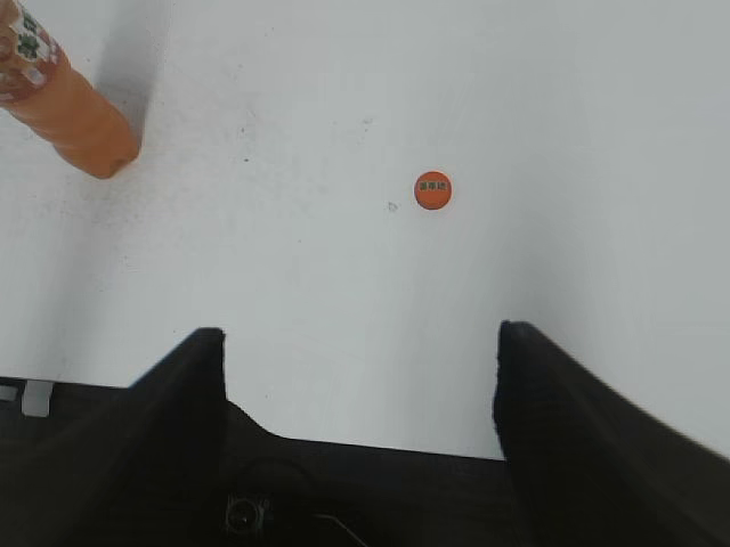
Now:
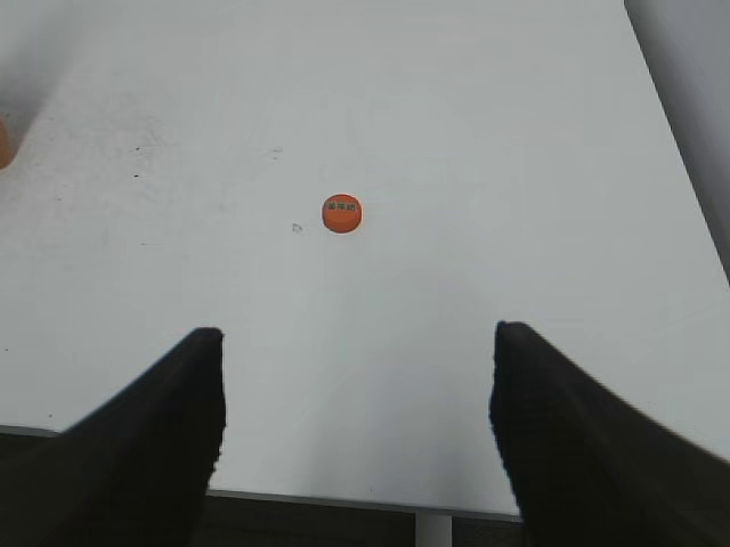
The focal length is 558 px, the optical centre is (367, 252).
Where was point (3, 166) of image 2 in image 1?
[134, 158]
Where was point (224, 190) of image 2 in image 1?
[322, 171]
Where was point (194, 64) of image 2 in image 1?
[281, 23]
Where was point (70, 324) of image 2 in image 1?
[213, 307]
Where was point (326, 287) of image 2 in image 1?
[420, 268]
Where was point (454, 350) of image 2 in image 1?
[537, 328]
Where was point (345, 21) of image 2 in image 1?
out of view
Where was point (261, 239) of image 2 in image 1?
[359, 221]
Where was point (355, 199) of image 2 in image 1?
[445, 177]
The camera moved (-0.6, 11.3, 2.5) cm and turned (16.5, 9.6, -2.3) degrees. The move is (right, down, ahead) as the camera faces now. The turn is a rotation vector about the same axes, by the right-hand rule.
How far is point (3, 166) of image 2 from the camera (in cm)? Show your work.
In image 1: (134, 158)
Lens distortion: small
Corrected for the turn = (134, 158) rotated by (-16.5, -9.6, 2.3) degrees = (18, 307)
Shift in y = 307 - 166 = 141 px
Pixels from centre = 307 - 252 = 55 px
Depth = (focal length × move down - pixels from centre × move ahead) / shift = (558 × 11.3 - 55 × 2.5) / 141 = (6305.4 - 137.5) / 141 = 6167.9 / 141 = 43.7 cm
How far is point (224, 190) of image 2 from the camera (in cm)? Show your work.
In image 1: (322, 171)
Lens distortion: small
Corrected for the turn = (322, 171) rotated by (-16.5, -9.6, 2.3) degrees = (225, 329)
Shift in y = 329 - 190 = 139 px
Pixels from centre = 329 - 252 = 77 px
Depth = (focal length × move down - pixels from centre × move ahead) / shift = (558 × 11.3 - 77 × 2.5) / 139 = (6305.4 - 192.5) / 139 = 6112.9 / 139 = 44.0 cm
